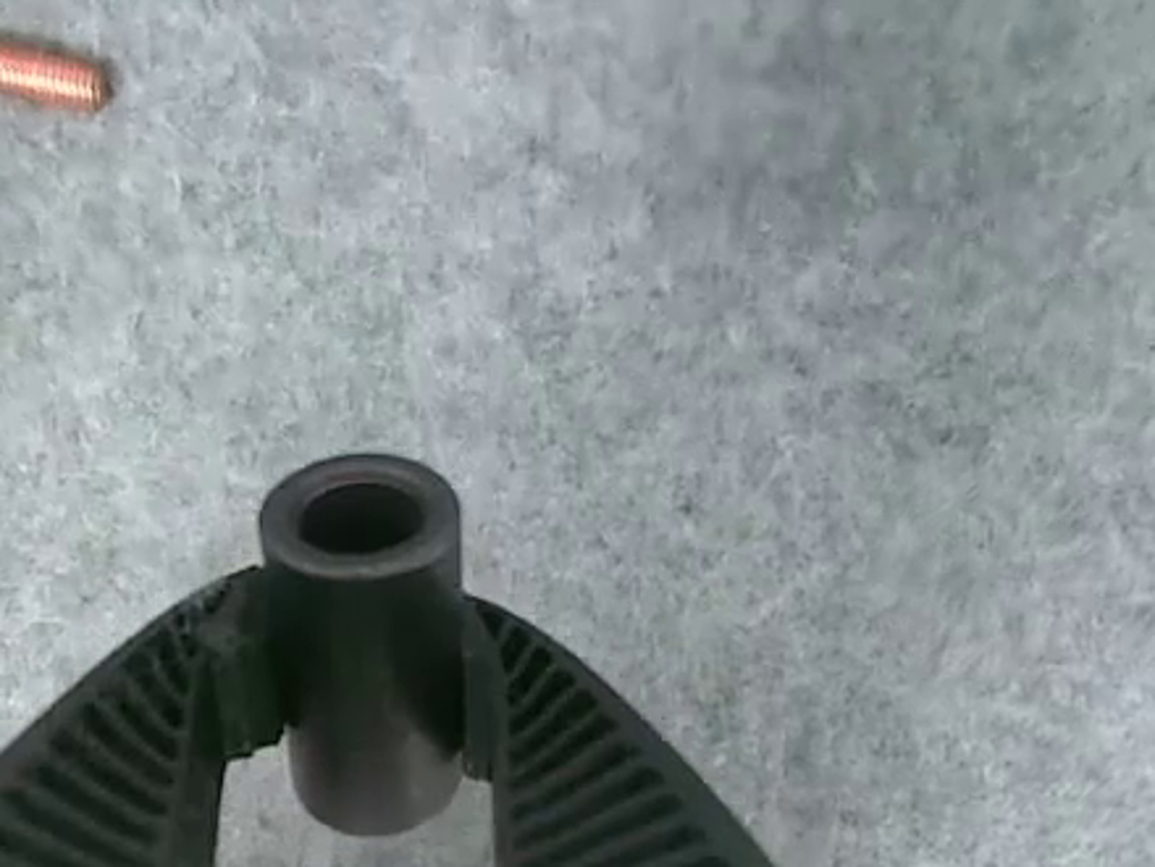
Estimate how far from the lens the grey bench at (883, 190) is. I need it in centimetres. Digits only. 24.4
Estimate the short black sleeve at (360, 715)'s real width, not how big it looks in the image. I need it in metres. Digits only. 0.018
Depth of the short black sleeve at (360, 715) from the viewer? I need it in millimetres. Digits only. 122
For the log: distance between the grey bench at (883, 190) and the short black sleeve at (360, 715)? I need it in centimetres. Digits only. 17.6
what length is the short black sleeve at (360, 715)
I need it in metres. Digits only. 0.043
